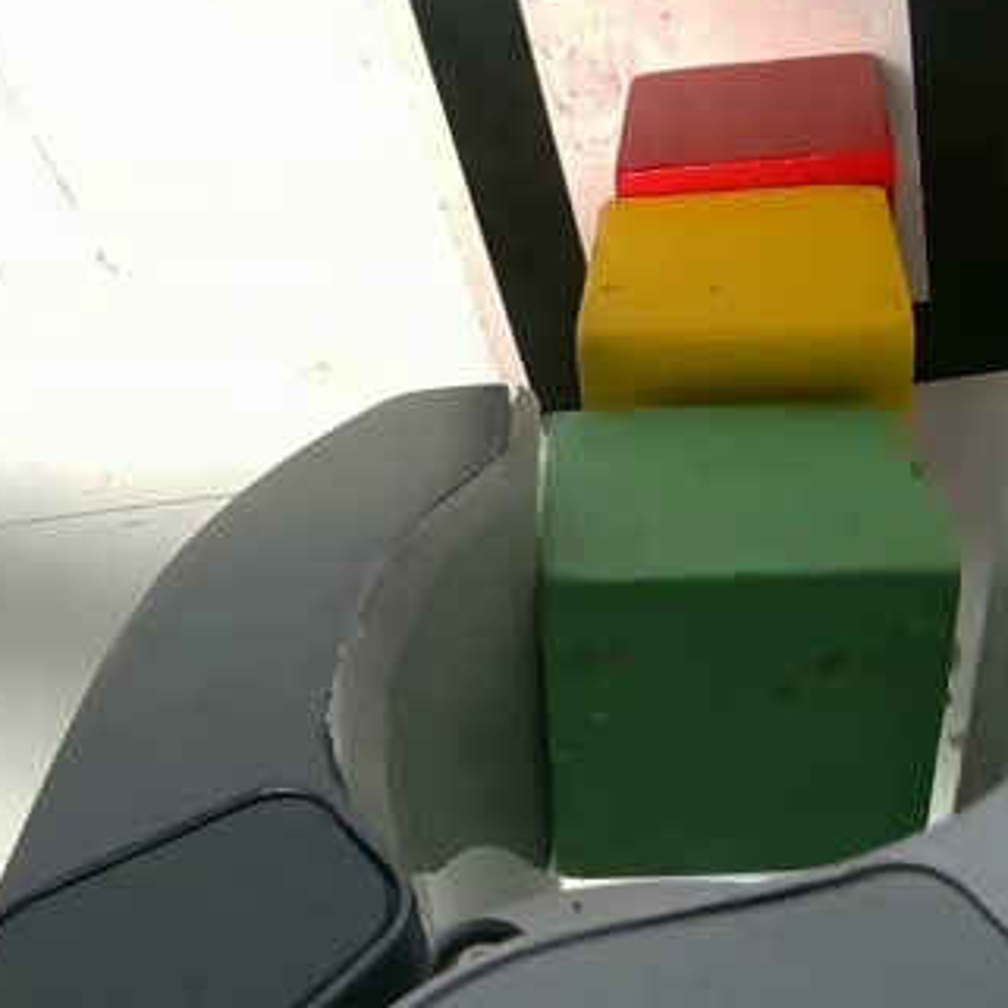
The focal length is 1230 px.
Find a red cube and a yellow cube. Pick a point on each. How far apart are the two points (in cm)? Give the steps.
Red cube: pixel (802, 120), depth ≈ 18.4 cm
Yellow cube: pixel (767, 293), depth ≈ 15.3 cm
Difference across the image ≈ 3.4 cm
Depth difference = 18.4 - 15.3 = 3.1 cm
Distance = √(difference across the image² + depth difference²) = √(3.4² + 3.1²) = 4.6 cm
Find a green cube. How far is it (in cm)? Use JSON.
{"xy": [717, 591], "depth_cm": 11.1}
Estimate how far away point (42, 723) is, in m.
0.345
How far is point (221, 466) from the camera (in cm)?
27.6
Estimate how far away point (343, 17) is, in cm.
20.9
